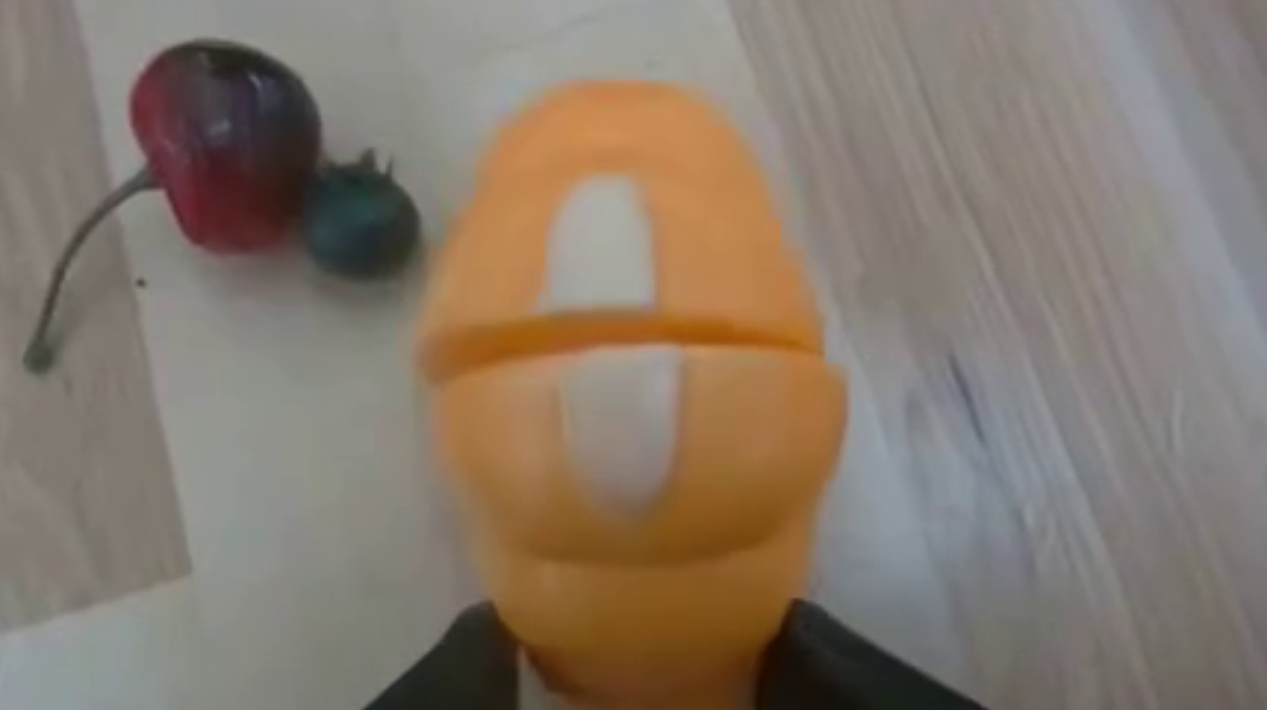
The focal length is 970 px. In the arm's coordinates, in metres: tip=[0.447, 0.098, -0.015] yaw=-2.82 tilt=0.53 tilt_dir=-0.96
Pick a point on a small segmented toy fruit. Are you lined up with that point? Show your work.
Small segmented toy fruit: at (632, 413)
Going straight down, the gripper lands at: (643, 639)
Gap right in the picture ≈ 0.002 m
Gap up in the picture ≈ 0.018 m
Picture right, in the arm's axes = (cos(yaw), sin(yaw)) = (cos(-2.82), sin(-2.82)) = (-0.949, -0.316)
Picture up, in the arm's axes = (-sin(yaw), cos(yaw)) = (0.316, -0.949)
Move = gap right × picture right + gap up × picture up = 0.002 × (-0.949, -0.316) + 0.018 × (0.316, -0.949) = (0.004, -0.018) m
Target = tip + move = (0.447, 0.098) + (0.004, -0.018) = (0.451, 0.080) m
Distance to move = √(0.004² + (-0.018)²) = 0.018 m
Lined up (within 0.02 m)? 0.018 < 0.02, so yes
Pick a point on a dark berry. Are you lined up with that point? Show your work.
Dark berry: at (360, 222)
Going straight down, the gripper lands at: (643, 639)
Gap right in the picture ≈ -0.030 m
Gap up in the picture ≈ 0.046 m
Picture right, in the arm's axes = (cos(yaw), sin(yaw)) = (cos(-2.82), sin(-2.82)) = (-0.949, -0.316)
Picture up, in the arm's axes = (-sin(yaw), cos(yaw)) = (0.316, -0.949)
Move = gap right × picture right + gap up × picture up = -0.030 × (-0.949, -0.316) + 0.046 × (0.316, -0.949) = (0.043, -0.034) m
Target = tip + move = (0.447, 0.098) + (0.043, -0.034) = (0.490, 0.064) m
Distance to move = √(0.043² + (-0.034)²) = 0.055 m
Lined up (within 0.02 m)? 0.055 ≥ 0.02, so no
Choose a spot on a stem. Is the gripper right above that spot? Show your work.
Stem: at (104, 216)
Going straight down, the gripper lands at: (643, 639)
Gap right in the picture ≈ -0.067 m
Gap up in the picture ≈ 0.052 m
Picture right, in the arm's axes = (cos(yaw), sin(yaw)) = (cos(-2.82), sin(-2.82)) = (-0.949, -0.316)
Picture up, in the arm's axes = (-sin(yaw), cos(yaw)) = (0.316, -0.949)
Move = gap right × picture right + gap up × picture up = -0.067 × (-0.949, -0.316) + 0.052 × (0.316, -0.949) = (0.080, -0.028) m
Target = tip + move = (0.447, 0.098) + (0.080, -0.028) = (0.527, 0.070) m
Distance to move = √(0.080² + (-0.028)²) = 0.085 m
Lined up (within 0.02 m)? 0.085 ≥ 0.02, so no
